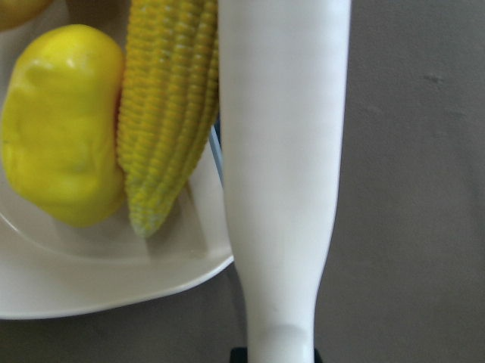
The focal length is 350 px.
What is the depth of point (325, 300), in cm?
19.7
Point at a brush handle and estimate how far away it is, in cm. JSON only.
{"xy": [283, 47], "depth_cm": 8.7}
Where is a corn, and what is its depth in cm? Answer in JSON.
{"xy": [169, 103], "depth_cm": 13.3}
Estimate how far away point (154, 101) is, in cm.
13.4
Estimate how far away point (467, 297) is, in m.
0.183
